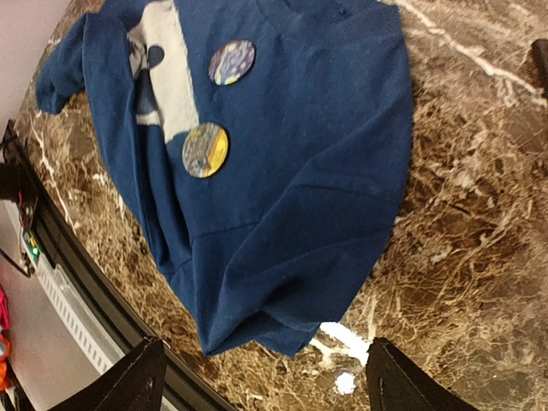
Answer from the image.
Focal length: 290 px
<question>Judging from the image, how far is the spot at (x=293, y=249) from the spot at (x=390, y=97)? In centimeters, please.</question>
<answer>about 11.3 cm</answer>
<question>Compute the norm of the vector from the spot at (x=414, y=329) to the spot at (x=478, y=375). In centimeters, please.</question>
<answer>about 6.3 cm</answer>
<question>Estimate how far from the lens the spot at (x=478, y=375) is. In centimeters, please.</question>
<answer>about 13.9 cm</answer>
<question>Work out how far the spot at (x=464, y=306) is from the spot at (x=394, y=360). In centimeters, please.</question>
<answer>about 11.7 cm</answer>
<question>what is distance of the spot at (x=390, y=97) to the camera
In centimeters, please.</question>
<answer>about 16.6 cm</answer>
<question>Of the two, the spot at (x=464, y=306) and the spot at (x=394, y=360), which is closest to the camera?</question>
<answer>the spot at (x=394, y=360)</answer>
<question>I want the one farther from the camera, the spot at (x=293, y=249) or the spot at (x=180, y=228).</question>
<answer>the spot at (x=180, y=228)</answer>
<question>Guess how far the spot at (x=414, y=329) is from the lens. In centimeters, please.</question>
<answer>about 16.1 cm</answer>
